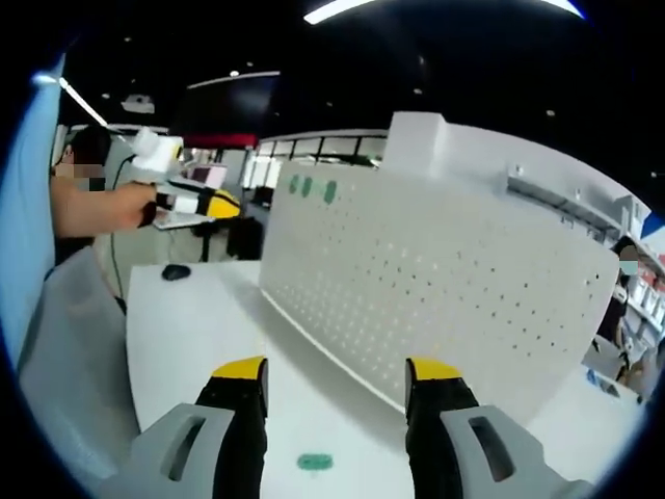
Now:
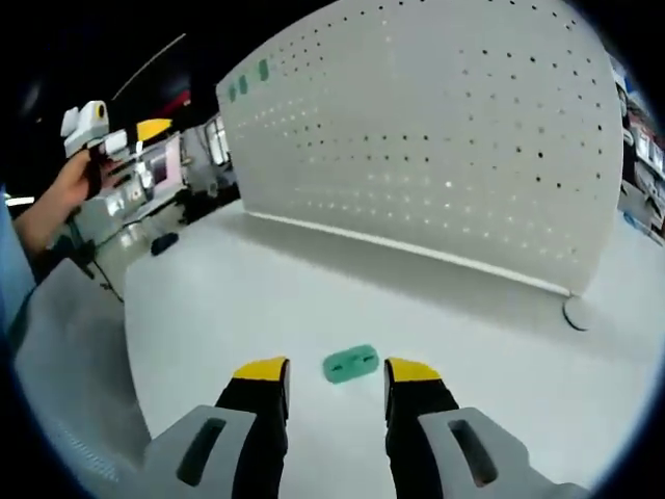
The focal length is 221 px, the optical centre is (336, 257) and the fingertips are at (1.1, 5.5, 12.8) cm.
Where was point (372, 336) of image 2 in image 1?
[331, 450]
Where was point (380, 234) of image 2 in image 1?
[353, 368]
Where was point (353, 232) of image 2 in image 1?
[334, 357]
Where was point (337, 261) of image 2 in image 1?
[315, 376]
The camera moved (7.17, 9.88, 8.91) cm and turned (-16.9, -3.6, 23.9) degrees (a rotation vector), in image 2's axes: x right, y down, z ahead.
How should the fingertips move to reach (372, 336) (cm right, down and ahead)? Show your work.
Same point in image 1: (331, 450)
Lens distortion: too large to triangulate
Depth ≈ 18.9 cm
Right of the camera ≈ 3.3 cm
Down from the camera ≈ 7.2 cm
Offset = (right, down, depth) - fingertips = (3.3, 7.2, 18.9) - (1.1, 5.5, 12.8) = (2.2, 1.7, 6.1) cm
Would the fingertips close on that exact spot? no
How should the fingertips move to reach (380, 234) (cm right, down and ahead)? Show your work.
Same point in image 1: (353, 368)
Lens distortion: too large to triangulate
Depth ≈ 31.5 cm
Right of the camera = (x - centre x) × depth / focal length = (380 - 336) × 31.5 / 221 = 6.3 cm
Down from the camera = (y - centre y) × depth / focal length = (234 - 257) × 31.5 / 221 = -3.3 cm
Offset = (right, down, depth) - fingertips = (6.3, -3.3, 31.5) - (1.1, 5.5, 12.8) = (5.2, -8.8, 18.7) cm
Would the fingertips close on that exact spot? no
